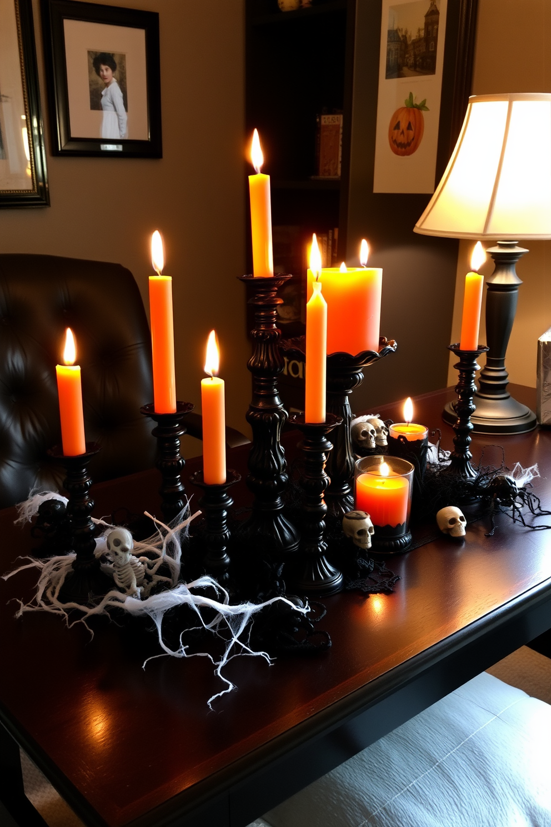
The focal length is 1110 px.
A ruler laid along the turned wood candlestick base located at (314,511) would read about nineteen centimetres.
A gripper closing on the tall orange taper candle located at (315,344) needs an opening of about two centimetres.
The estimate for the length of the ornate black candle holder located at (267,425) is thirty-two centimetres.
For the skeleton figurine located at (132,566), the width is six centimetres.
